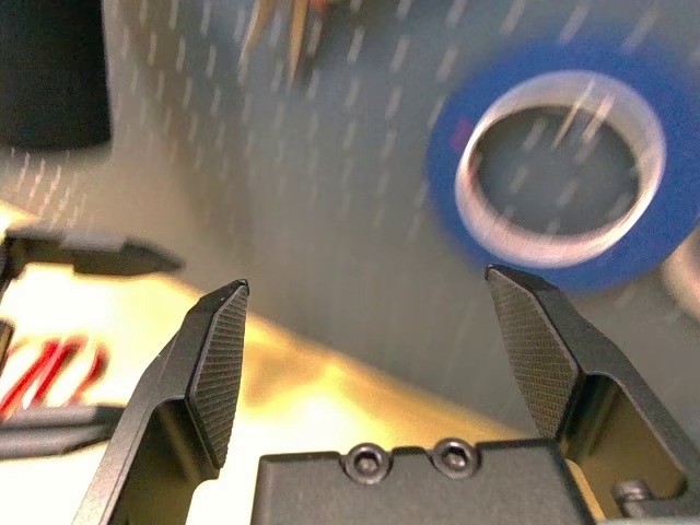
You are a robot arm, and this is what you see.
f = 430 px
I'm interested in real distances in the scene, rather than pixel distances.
The segment joining the spot at <541, 348> and the spot at <523, 231> has a length of 7.6 inches.
The distance from the camera to the spot at <541, 348> is 3.7 inches.
The spot at <526, 420> is at a depth of 14.0 inches.
